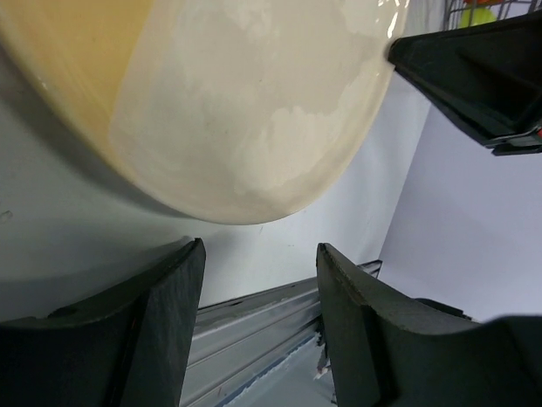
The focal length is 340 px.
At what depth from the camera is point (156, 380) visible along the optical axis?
92mm

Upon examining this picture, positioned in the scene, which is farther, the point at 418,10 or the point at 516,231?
the point at 516,231

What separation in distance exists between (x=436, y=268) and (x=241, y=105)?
68.0 centimetres

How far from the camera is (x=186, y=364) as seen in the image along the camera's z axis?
0.402 feet

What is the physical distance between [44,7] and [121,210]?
0.06m

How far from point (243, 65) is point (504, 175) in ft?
2.27

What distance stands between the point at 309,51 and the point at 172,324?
0.15 metres

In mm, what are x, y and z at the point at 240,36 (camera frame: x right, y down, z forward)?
(-12, -66, 136)

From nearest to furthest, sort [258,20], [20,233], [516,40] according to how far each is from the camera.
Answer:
[20,233] → [258,20] → [516,40]

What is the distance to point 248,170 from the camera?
0.535 feet

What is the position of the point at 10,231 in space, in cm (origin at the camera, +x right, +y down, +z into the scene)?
(-6.7, 0.7, 8.7)

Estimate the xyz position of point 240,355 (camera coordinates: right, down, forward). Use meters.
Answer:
(-0.021, 0.105, 0.235)

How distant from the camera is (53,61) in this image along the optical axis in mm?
78

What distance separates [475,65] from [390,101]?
20.3 centimetres

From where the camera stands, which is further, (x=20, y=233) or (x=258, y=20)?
(x=258, y=20)

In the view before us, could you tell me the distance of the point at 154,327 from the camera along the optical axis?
8.9 centimetres

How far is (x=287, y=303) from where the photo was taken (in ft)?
0.95

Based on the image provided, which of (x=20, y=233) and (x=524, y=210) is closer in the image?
(x=20, y=233)

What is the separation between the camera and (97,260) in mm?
113

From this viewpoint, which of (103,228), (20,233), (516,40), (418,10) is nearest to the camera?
(20,233)

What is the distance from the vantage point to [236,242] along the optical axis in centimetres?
18.9

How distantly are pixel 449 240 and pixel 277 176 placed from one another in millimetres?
629

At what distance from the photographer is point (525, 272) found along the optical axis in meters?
0.63
